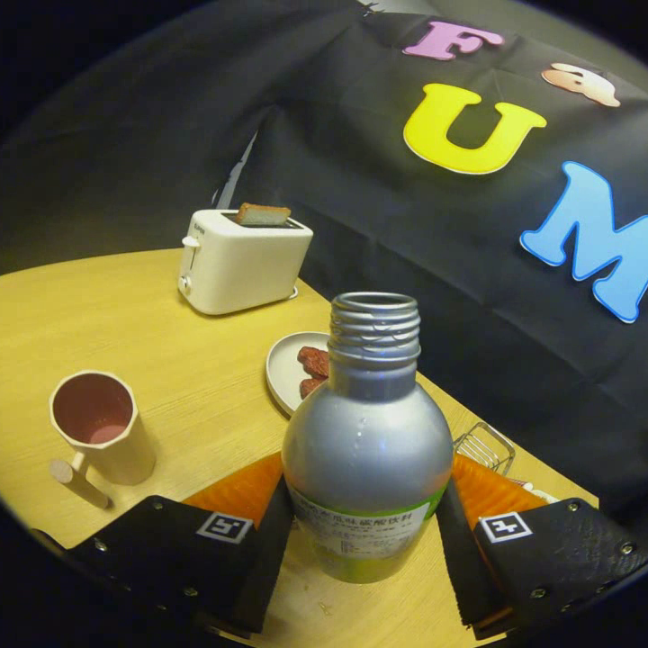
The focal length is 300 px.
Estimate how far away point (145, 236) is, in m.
0.678
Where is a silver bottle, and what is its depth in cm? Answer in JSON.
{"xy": [368, 442], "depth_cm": 8.6}
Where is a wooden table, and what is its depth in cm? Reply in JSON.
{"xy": [147, 314], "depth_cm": 40.0}
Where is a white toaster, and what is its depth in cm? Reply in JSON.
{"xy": [240, 260], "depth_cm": 42.9}
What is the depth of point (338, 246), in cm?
69.9
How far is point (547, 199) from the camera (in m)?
0.466
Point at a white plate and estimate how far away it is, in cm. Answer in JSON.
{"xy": [287, 365], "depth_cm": 43.2}
